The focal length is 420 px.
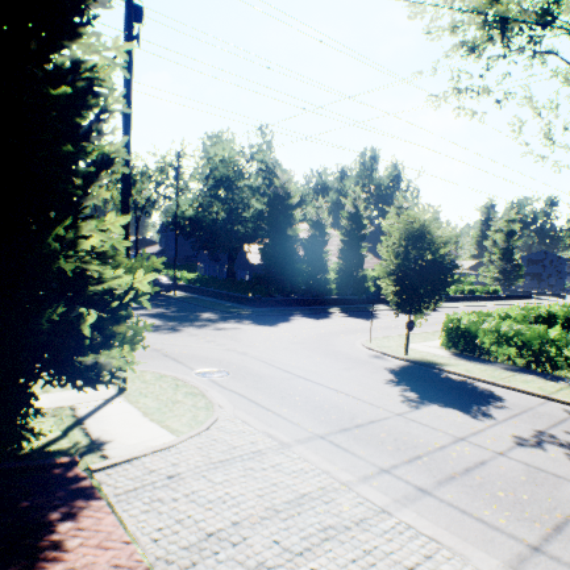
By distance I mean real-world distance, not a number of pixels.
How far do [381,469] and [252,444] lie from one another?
2.65 m

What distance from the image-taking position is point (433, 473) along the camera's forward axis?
25.0 feet

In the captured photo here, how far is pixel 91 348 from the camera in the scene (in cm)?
751

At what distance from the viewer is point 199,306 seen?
31822 mm

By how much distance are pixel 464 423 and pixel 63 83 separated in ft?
36.3

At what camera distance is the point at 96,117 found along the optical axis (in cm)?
807

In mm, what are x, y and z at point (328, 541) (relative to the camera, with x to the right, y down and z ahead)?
(601, 3509, 5541)

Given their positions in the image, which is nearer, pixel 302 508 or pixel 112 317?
pixel 302 508

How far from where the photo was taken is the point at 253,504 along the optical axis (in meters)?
6.41

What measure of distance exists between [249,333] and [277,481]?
14365mm

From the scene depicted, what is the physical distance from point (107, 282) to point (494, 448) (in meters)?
8.64

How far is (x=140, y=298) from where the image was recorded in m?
7.46

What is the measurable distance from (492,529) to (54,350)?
7.47m

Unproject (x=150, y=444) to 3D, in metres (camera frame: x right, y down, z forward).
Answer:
(-2.61, 3.16, 8.35)

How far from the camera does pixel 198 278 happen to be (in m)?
40.5

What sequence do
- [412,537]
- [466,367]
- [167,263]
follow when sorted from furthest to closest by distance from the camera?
[167,263] > [466,367] > [412,537]

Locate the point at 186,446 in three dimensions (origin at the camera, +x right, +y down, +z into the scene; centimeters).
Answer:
(-193, 323, 836)

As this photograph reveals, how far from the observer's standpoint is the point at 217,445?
847 centimetres

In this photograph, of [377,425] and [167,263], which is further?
[167,263]

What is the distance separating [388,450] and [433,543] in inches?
115

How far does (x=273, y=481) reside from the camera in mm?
7155

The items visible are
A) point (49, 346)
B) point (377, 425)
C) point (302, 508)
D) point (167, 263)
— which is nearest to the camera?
point (302, 508)

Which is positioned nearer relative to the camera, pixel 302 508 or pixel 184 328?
pixel 302 508
